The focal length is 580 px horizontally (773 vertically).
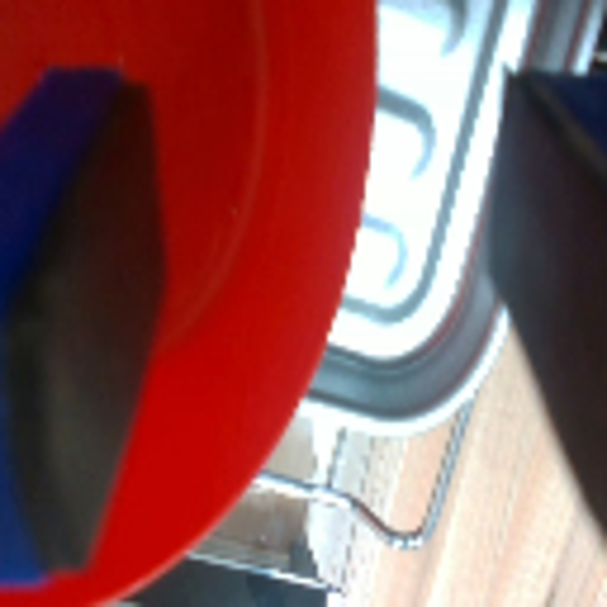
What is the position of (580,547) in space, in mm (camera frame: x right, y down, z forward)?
(149, 99, 317)

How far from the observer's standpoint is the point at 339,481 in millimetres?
267

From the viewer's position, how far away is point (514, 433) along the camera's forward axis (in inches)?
11.56

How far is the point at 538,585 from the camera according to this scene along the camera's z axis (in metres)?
0.319

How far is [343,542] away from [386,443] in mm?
45

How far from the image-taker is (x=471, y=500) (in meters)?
0.299

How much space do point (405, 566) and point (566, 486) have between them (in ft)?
0.293

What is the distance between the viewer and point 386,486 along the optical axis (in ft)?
0.945

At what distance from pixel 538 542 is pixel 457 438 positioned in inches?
2.79

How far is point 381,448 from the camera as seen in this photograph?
28.2 cm

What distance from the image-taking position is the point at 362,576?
30.0cm

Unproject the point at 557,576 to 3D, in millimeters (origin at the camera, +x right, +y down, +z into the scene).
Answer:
(137, 111, 320)

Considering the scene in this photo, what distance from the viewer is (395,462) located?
28.5 cm

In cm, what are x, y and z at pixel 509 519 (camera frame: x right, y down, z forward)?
(10.6, 8.4, 30.6)

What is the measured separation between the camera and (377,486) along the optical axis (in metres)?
0.287
